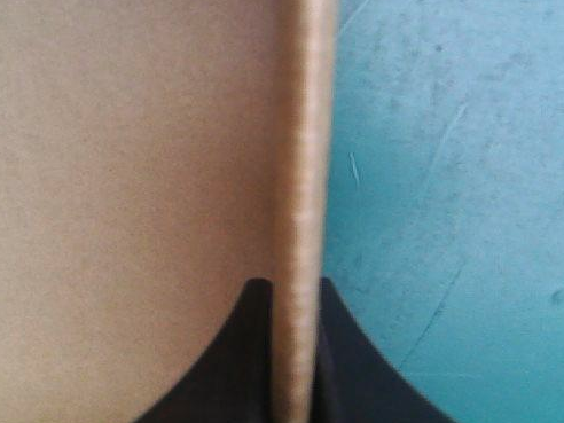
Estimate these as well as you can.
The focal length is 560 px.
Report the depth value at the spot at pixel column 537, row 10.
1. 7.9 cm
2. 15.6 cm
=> 2
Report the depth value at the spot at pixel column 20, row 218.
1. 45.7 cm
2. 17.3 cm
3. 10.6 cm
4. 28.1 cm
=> 2
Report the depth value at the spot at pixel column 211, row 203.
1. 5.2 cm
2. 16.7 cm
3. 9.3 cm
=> 2
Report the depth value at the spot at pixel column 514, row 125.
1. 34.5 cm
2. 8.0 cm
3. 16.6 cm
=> 3
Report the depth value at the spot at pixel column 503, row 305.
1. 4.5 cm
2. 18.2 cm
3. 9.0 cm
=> 2
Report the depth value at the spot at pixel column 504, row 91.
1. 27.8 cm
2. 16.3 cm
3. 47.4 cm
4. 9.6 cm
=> 2
